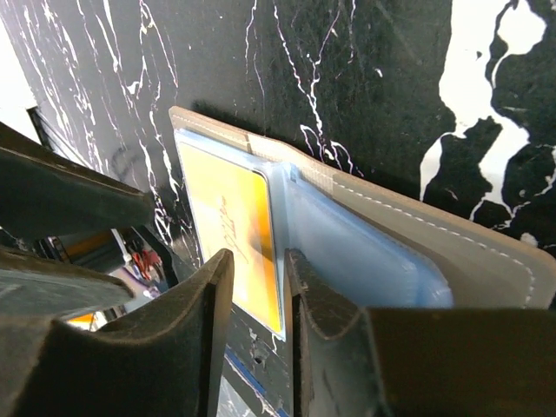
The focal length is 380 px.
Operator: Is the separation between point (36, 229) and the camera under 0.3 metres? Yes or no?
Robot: yes
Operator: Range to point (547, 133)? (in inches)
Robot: About 2.7 inches.
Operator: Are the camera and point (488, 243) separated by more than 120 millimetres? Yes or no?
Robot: no
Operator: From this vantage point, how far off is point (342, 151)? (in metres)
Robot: About 0.112 metres.
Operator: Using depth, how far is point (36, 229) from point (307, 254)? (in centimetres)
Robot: I get 12.7 centimetres.
